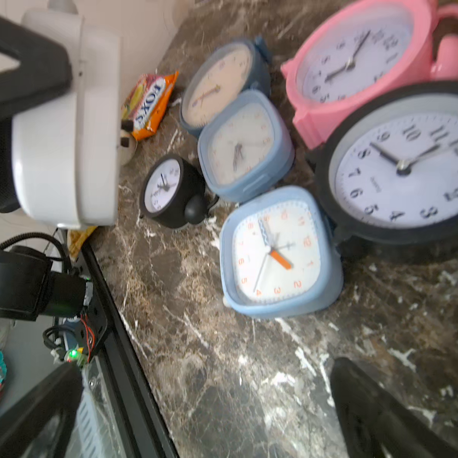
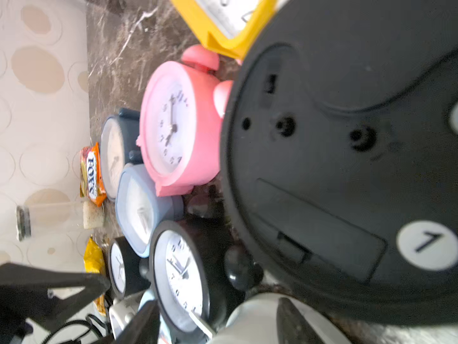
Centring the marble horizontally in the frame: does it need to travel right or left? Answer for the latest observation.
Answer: Right
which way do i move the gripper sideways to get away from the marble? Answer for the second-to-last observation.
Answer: Left
